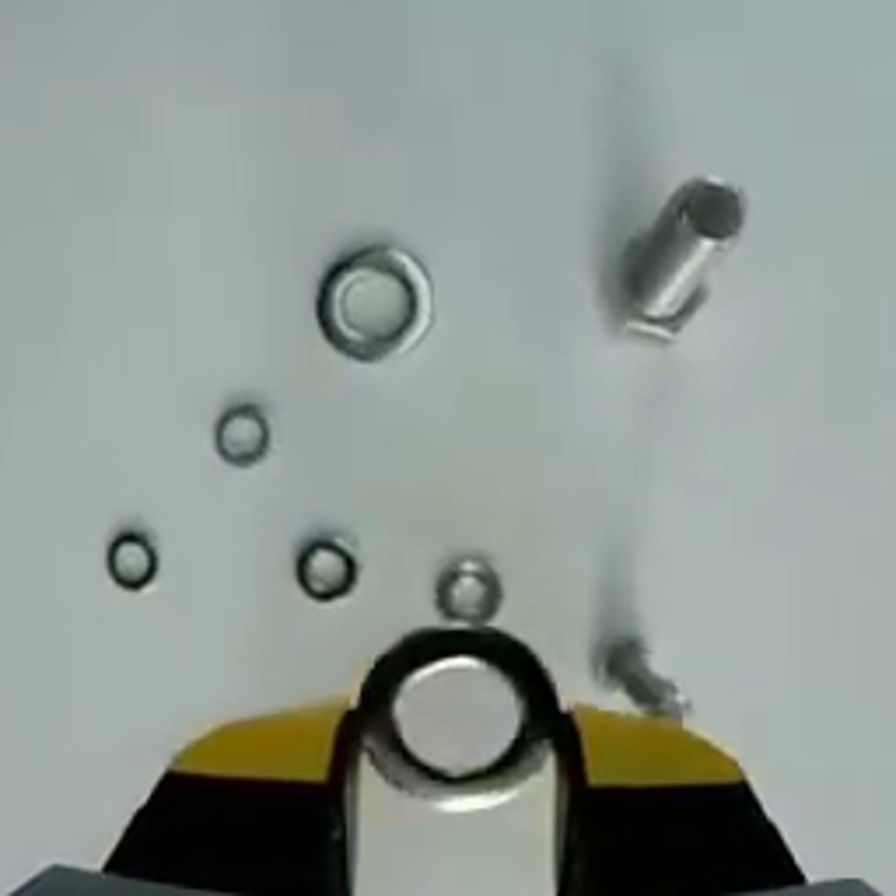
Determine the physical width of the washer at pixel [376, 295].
0.035 metres
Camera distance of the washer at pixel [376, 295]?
0.228 metres
